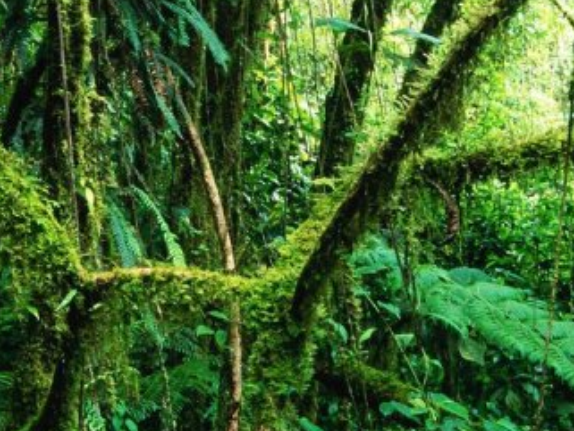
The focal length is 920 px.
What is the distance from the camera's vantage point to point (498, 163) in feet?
4.27

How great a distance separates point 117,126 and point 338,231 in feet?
3.65

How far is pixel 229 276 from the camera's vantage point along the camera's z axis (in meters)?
1.22

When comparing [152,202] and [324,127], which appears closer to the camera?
[152,202]

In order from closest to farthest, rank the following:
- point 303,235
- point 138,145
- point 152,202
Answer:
point 303,235 → point 152,202 → point 138,145

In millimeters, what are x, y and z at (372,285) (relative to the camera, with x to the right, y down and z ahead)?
(298, 250, 3306)

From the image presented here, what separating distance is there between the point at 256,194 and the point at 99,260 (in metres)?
2.16

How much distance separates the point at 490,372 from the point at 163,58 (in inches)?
75.7

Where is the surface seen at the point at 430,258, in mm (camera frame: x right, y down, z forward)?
(450, 140, 3000)

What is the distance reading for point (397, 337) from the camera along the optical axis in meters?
2.70

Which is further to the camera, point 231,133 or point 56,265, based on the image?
point 231,133

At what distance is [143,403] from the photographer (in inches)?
99.3

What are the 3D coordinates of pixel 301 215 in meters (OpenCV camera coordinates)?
(0.05, 0.00, 3.37)

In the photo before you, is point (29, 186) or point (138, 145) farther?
point (138, 145)

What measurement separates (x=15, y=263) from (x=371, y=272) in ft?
6.62

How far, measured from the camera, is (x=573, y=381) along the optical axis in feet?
8.72

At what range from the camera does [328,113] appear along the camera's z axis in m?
3.23

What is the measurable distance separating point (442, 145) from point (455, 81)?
61 centimetres

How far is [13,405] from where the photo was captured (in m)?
1.43

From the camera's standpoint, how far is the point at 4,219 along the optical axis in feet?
4.28

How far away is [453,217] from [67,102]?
66cm

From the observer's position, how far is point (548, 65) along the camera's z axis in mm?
6179

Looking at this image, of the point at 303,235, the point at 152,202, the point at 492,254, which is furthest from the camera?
the point at 492,254
